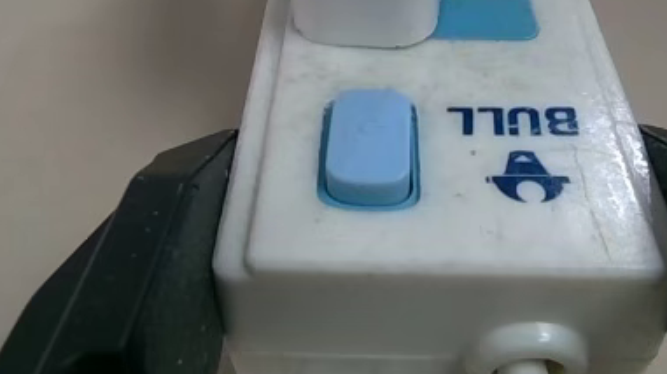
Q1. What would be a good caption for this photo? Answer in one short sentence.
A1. A white BULL power strip with a blue switch sits between dark gripper fingers.

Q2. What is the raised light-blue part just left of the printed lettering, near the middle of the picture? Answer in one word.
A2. Switch

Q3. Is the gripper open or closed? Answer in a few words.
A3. Open, fingers wide apart

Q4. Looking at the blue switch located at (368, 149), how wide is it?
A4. A grasp on the blue switch located at (368, 149) requires a jaw opening of about 1.2 centimetres.

